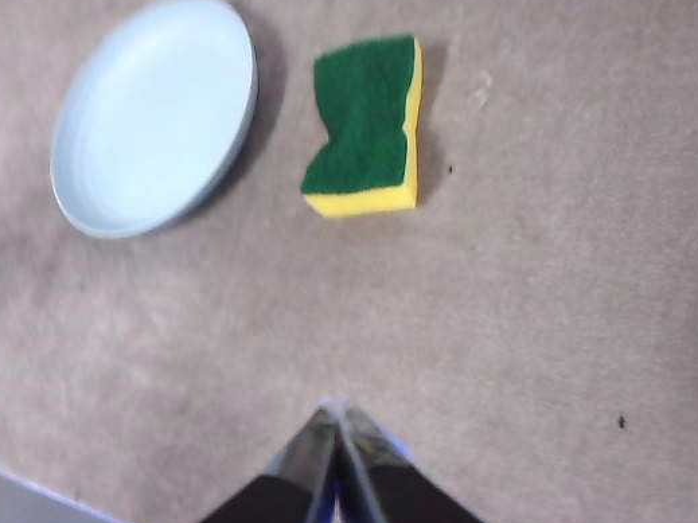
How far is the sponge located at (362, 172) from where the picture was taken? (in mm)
340 mm

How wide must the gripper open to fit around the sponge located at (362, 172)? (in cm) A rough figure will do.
5 cm

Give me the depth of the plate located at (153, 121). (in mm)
476 mm

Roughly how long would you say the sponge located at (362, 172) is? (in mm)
103 mm

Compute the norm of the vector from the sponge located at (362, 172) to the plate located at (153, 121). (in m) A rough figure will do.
0.22 m

